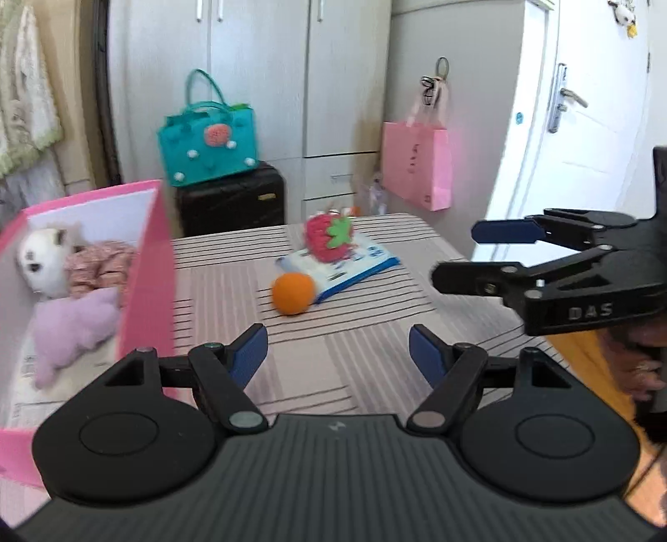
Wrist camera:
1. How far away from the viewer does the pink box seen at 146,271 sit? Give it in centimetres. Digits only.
20.1
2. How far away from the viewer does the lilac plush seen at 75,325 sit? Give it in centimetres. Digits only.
18.6
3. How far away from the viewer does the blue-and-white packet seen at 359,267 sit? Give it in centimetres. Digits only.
35.5
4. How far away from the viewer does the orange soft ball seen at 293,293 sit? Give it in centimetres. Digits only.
29.1
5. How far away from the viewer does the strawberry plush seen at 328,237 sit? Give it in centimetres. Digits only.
35.3
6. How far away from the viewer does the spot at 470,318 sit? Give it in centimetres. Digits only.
31.3
